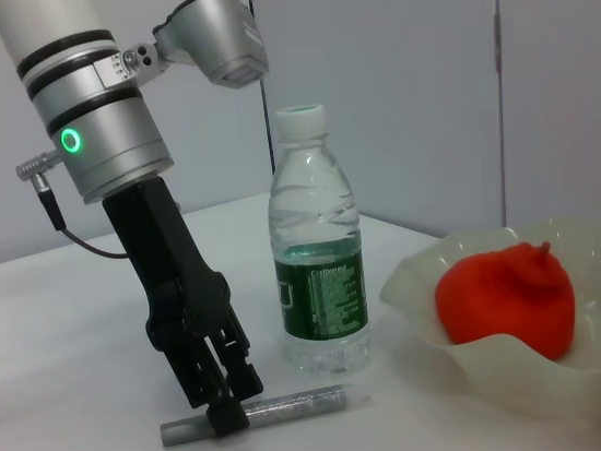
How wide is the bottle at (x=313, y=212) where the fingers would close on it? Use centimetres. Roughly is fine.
Somewhere near 6 cm.
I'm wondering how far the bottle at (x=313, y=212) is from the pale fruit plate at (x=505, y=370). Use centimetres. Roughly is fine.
About 14 cm, straight-line.
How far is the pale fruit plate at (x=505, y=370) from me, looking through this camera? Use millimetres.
That's 353 mm.
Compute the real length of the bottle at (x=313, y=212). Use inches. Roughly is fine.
That's around 7 in.
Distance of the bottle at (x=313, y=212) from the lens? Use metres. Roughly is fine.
It's 0.41 m away.
